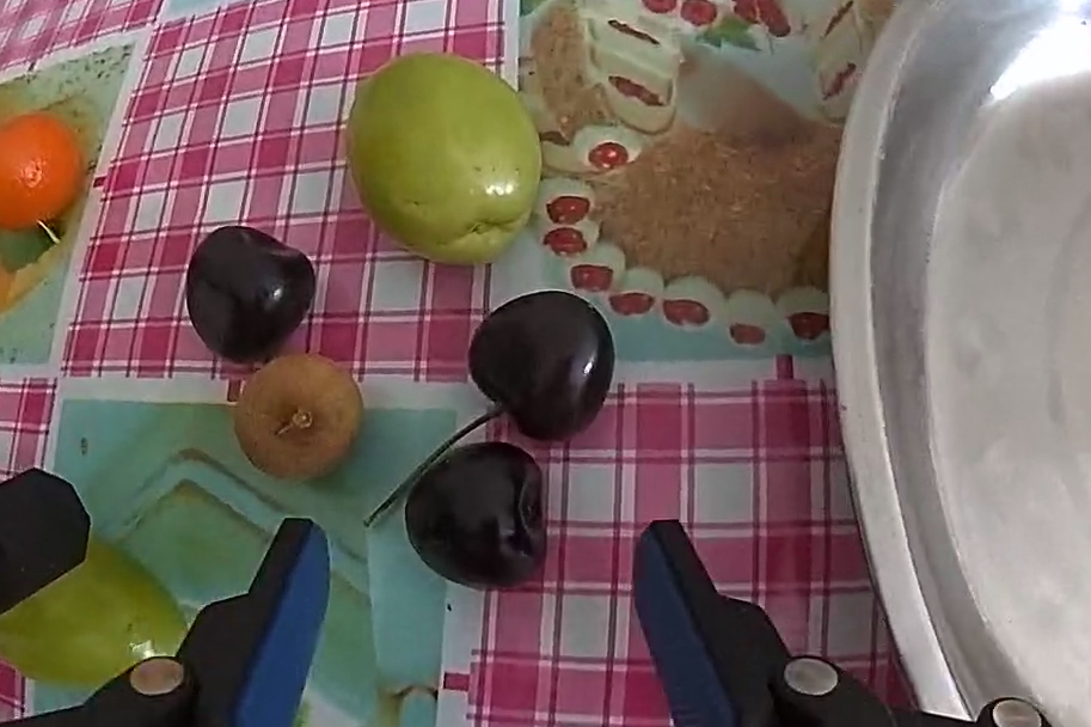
Toward the metal tray located at (x=1072, y=426) in the image: is the dark plum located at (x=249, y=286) moved up or down?
Answer:
down
Looking at the gripper camera image, is the brown kiwi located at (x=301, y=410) wider than 4 cm?
Answer:
No
In camera terms, the target is the metal tray located at (x=1072, y=426): what left/right, up/down and forward/back move should the brown kiwi located at (x=301, y=410) make to get there? In cm, please.
Answer:
15.8 to the right, then 0.5 down, then 1.8 back
relative to the metal tray located at (x=1072, y=426), is the dark plum left or right in the picture?
Answer:
left
